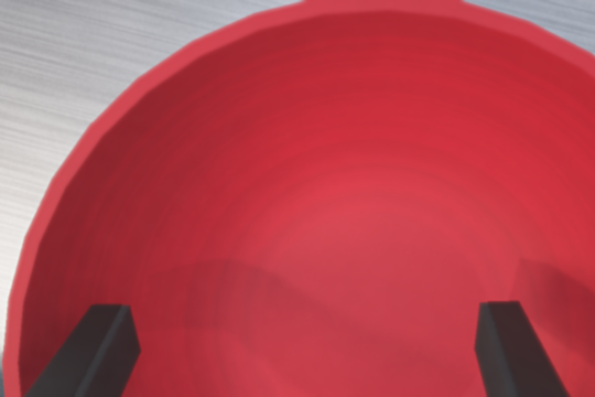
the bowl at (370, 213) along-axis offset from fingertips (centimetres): 2.9
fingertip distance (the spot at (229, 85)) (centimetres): 5.1
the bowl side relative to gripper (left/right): right
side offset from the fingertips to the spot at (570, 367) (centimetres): 6.0 to the right
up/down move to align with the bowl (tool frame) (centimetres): 1.0 up
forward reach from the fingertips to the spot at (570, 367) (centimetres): 0.6
